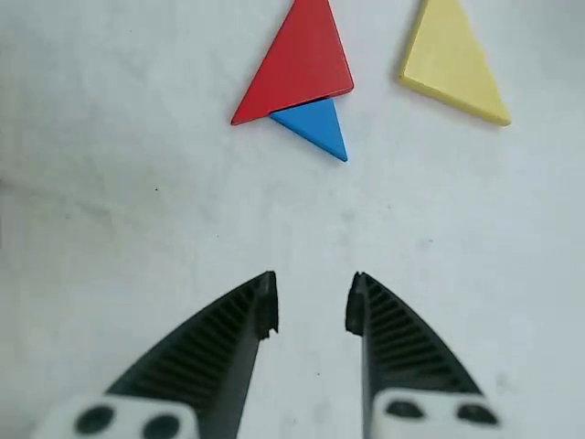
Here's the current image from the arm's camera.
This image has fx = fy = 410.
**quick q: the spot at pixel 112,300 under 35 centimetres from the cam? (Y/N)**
Y

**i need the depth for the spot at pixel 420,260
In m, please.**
Estimated at 0.249 metres.

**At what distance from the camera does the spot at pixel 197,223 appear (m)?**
Somewhere near 0.215 metres.

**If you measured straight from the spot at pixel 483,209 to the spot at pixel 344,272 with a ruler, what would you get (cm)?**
Approximately 9.7 centimetres.

